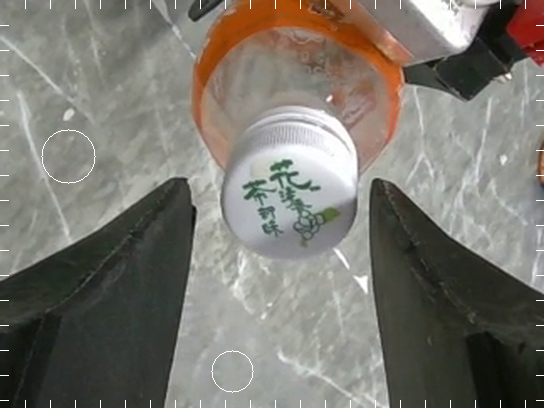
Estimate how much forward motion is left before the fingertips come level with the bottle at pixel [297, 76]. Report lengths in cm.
3.3cm

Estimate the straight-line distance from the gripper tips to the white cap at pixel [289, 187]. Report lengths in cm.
0.9cm

